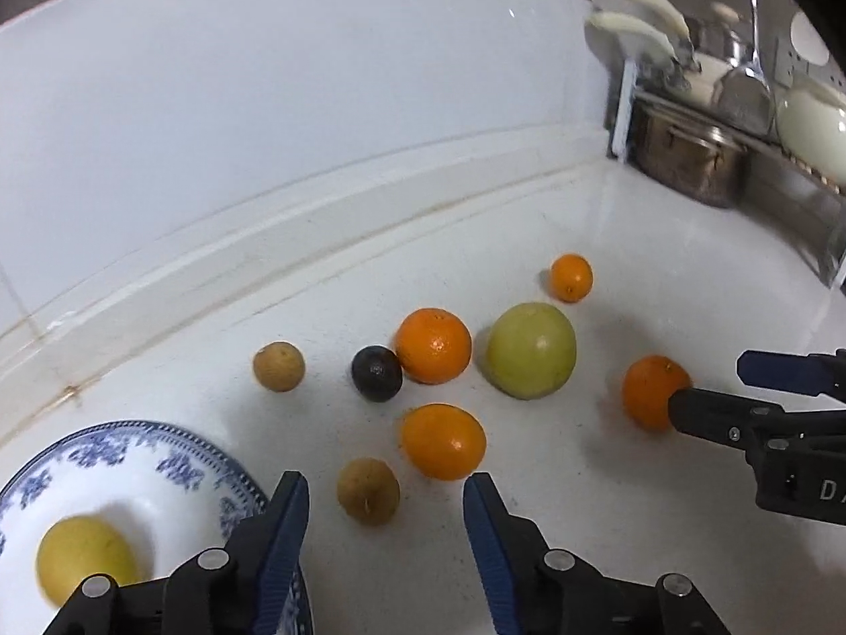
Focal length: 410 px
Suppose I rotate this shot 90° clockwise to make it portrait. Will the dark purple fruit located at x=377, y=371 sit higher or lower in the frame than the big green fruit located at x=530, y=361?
higher
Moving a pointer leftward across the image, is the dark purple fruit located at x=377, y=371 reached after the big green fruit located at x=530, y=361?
yes
